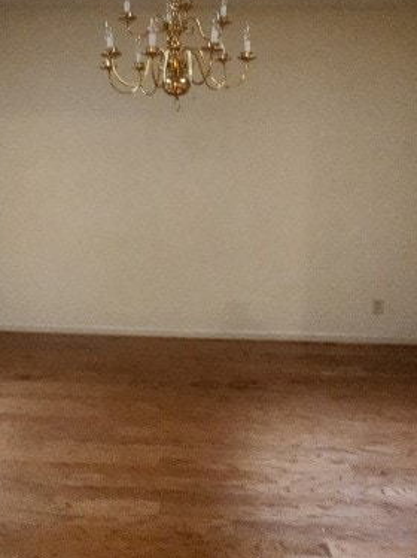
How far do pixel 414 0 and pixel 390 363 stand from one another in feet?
9.74

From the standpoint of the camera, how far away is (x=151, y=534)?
240cm

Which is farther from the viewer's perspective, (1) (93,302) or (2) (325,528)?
(1) (93,302)

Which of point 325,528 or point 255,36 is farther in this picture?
point 255,36

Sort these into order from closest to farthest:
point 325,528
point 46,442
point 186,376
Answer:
point 325,528 → point 46,442 → point 186,376

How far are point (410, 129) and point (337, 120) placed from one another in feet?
2.03

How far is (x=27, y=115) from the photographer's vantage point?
418cm

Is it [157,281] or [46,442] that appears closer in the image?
[46,442]

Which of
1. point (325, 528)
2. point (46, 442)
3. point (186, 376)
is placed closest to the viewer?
point (325, 528)

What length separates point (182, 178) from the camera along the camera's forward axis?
4335 millimetres

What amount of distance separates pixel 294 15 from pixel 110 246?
8.40 feet

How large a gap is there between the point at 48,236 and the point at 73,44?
5.61ft

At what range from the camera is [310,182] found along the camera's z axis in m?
4.36

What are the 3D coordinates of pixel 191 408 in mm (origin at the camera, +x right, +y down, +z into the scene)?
(-122, 766, 3462)

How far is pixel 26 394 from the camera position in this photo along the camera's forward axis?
11.7 feet

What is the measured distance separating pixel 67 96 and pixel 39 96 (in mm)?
252

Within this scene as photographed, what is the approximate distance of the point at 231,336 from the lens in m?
4.65

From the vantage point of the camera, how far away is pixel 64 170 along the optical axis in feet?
14.1

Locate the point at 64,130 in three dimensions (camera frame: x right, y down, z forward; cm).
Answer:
(-127, -131, 422)

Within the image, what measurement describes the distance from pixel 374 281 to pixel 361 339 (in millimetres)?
516

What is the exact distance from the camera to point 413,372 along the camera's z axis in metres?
4.15

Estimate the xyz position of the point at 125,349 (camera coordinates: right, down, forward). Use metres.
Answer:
(-0.69, 0.53, 4.34)

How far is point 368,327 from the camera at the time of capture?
4.65 metres
